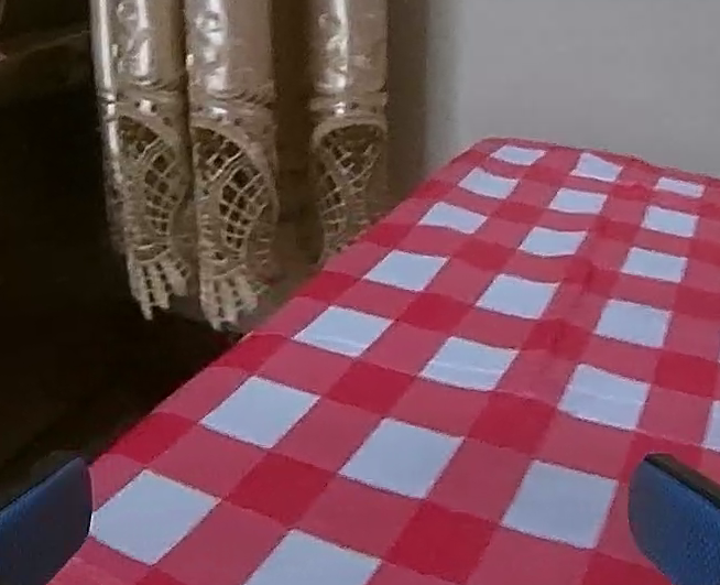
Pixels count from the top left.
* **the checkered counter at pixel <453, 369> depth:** 12.5 inches
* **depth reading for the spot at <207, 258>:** 23.3 inches
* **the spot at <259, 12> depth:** 20.7 inches
